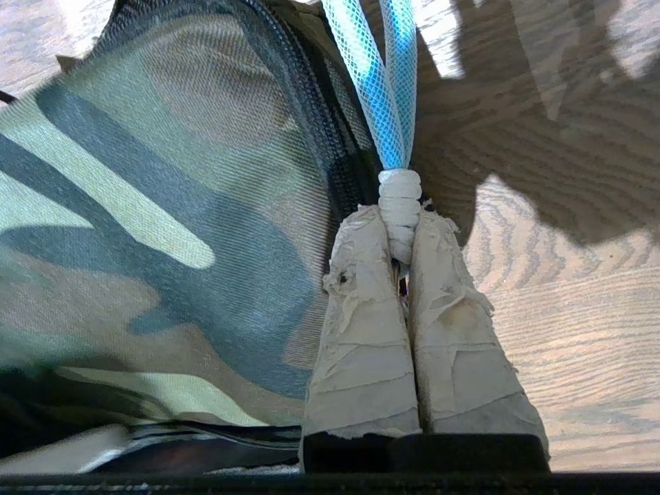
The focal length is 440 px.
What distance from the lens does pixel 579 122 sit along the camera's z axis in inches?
10.97

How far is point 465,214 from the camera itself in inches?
12.83

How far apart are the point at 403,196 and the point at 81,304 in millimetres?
151

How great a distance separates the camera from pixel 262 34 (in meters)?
0.112

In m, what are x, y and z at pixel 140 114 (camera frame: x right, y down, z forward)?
(-0.054, -0.038, 0.131)

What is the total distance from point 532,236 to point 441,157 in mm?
93

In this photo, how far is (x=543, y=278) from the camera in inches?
13.26

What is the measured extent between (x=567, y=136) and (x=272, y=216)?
0.771ft

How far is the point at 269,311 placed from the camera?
0.162m

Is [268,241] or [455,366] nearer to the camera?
[455,366]

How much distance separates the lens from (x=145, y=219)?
156 mm

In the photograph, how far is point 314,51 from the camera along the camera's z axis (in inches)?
4.58

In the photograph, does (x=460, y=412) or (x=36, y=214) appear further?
(x=36, y=214)

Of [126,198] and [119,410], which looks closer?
[126,198]

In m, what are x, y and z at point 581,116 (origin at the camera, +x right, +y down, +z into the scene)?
(0.164, -0.085, 0.276)

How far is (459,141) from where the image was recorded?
302mm

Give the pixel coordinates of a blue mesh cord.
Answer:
(383, 82)
